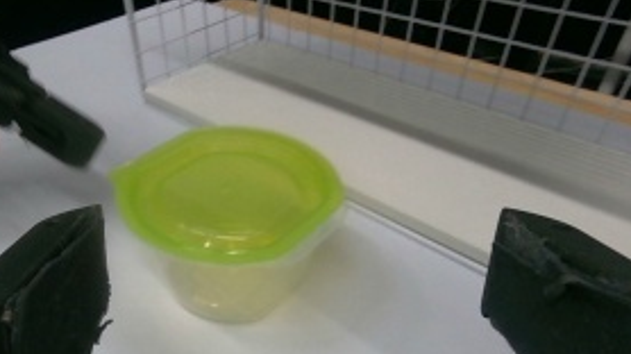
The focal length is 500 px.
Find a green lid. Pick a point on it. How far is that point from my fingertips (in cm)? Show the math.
Where the fingertips would meet: pixel (285, 241), depth ~ 11.2 cm
Green lid: pixel (228, 196), depth ~ 24.2 cm
Ahead = object depth - fingertip depth = 24.2 - 11.2 = 13.0 cm
Right of the fingertips ~ -1.8 cm
Down from the fingertips ~ -1.5 cm
Straight-line distance = sqrt(ahead**2 + right**2 + down**2) = sqrt(13.0**2 + (-1.8)**2 + (-1.5)**2) = 13.2 cm
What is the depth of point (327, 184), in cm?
23.5
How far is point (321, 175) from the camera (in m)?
0.241
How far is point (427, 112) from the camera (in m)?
0.382
